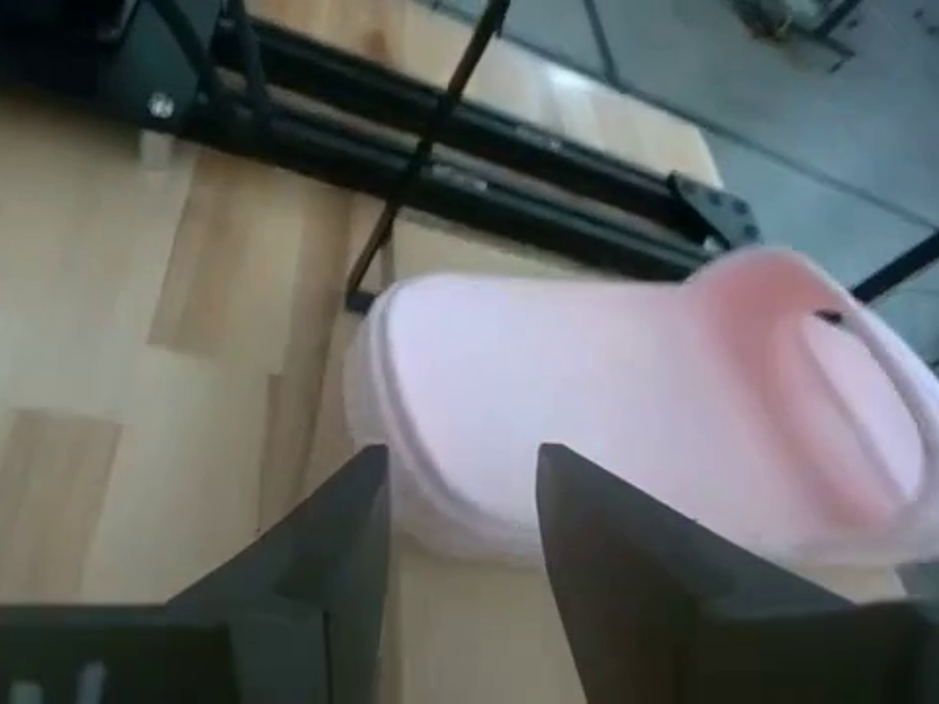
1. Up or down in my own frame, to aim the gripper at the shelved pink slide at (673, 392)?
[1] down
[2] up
[1]
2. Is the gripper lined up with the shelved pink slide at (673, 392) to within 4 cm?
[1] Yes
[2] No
[2]
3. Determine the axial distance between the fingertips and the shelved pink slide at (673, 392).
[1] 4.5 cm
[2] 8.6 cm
[2]
